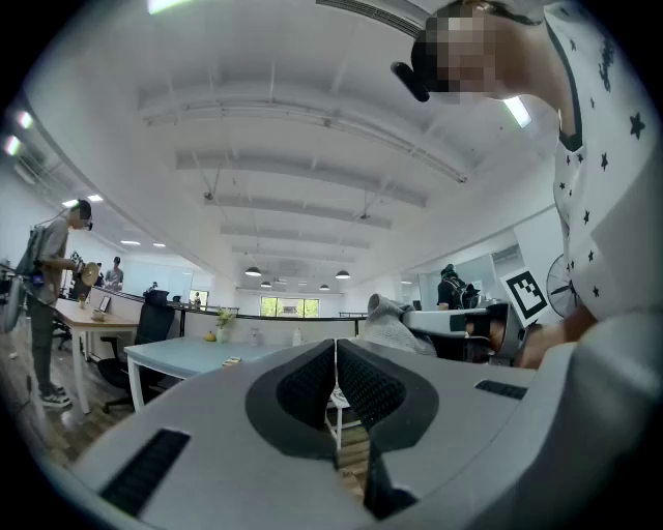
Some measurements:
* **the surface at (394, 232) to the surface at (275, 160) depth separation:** 231 centimetres.
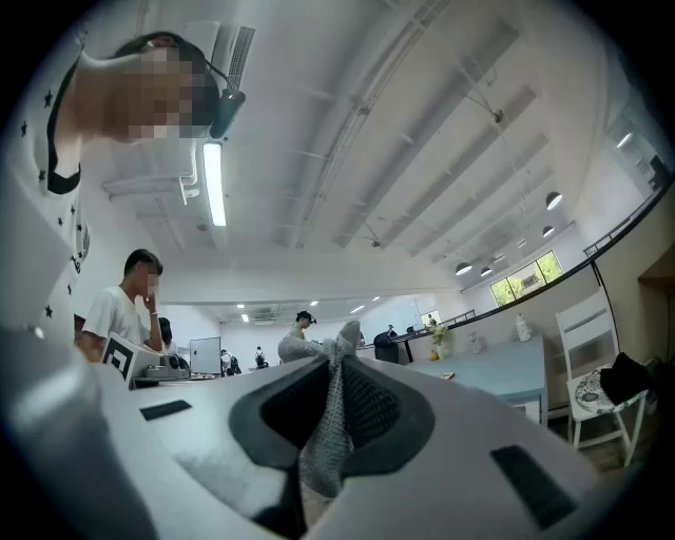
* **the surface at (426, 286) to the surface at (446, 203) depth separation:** 144 centimetres.
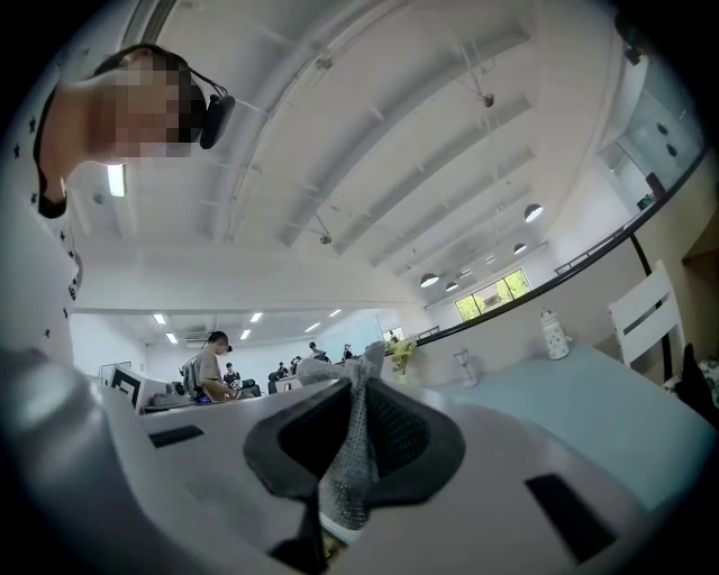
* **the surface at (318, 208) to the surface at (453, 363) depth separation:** 194 centimetres.
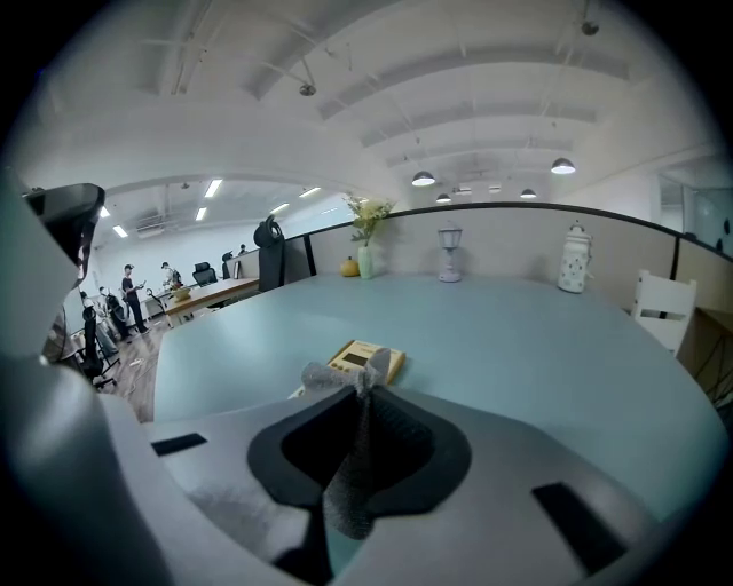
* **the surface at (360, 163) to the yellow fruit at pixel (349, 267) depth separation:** 278 centimetres.
